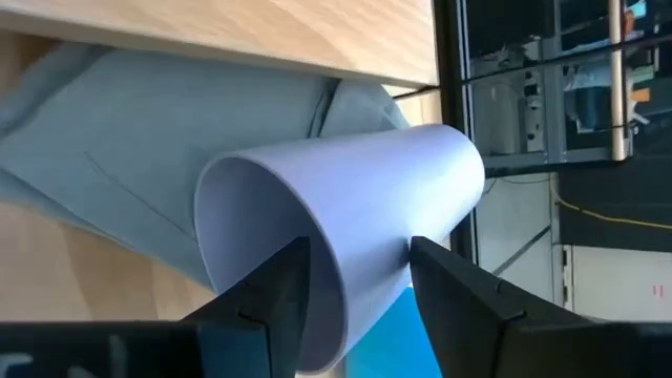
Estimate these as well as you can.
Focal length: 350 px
How far does the hand need to go straight ahead to be even with the grey cloth near [127, 211]? I need it in cm. A rough figure will do. Digits only. 1
Which way is the grey cloth near [127, 211] from the gripper, left or right? left
